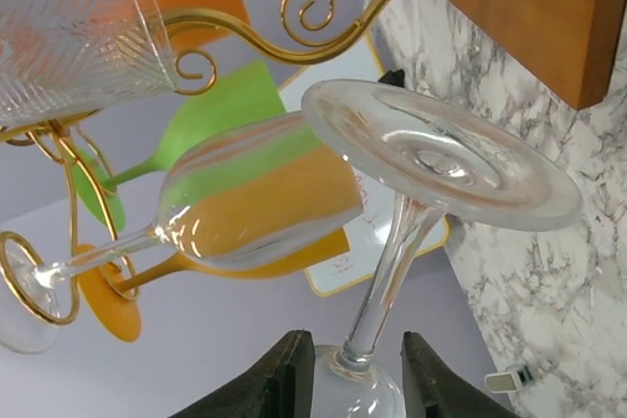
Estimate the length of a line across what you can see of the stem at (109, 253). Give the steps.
True span ≈ 6.2 cm
Opposite edges: (37, 279), (156, 237)
Span in pixels = √((156 − 37)² + (279 − 237)²) = 126 px
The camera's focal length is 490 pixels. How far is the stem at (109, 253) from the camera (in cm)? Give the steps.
Depth = focal length × true span / span in pixels = 490 × 6.2 / 126 = 24.1 cm
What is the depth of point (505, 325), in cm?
68.0
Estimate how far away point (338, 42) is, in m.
0.316
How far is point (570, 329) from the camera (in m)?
0.471
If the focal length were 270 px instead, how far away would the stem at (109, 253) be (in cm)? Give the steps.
Depth = focal length × true span / span in pixels = 270 × 6.2 / 126 = 13.3 cm
